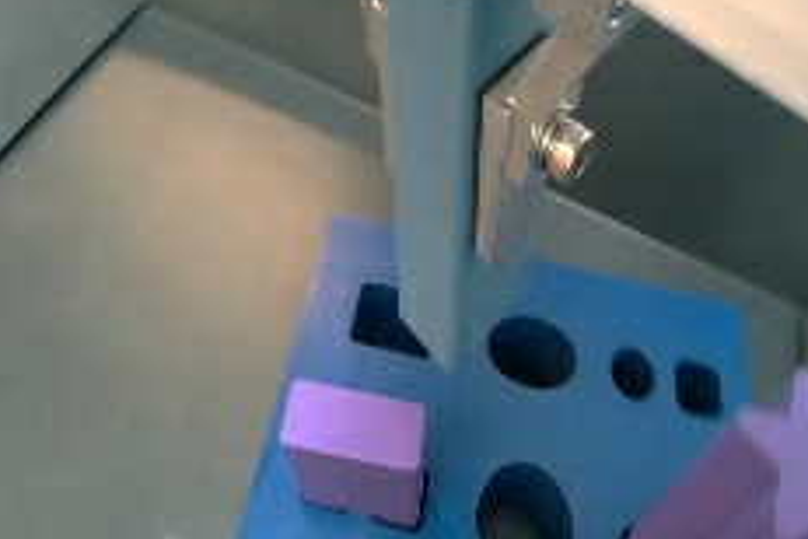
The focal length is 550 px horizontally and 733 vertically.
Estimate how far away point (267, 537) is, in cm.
23.8
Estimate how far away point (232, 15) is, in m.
0.434
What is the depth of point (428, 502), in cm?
24.6
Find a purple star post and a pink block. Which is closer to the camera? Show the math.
Purple star post: at (774, 519), depth ≈ 14.5 cm
Pink block: at (348, 449), depth ≈ 20.2 cm
Compare the depths: 14.5 < 20.2
Closer to the camera: purple star post
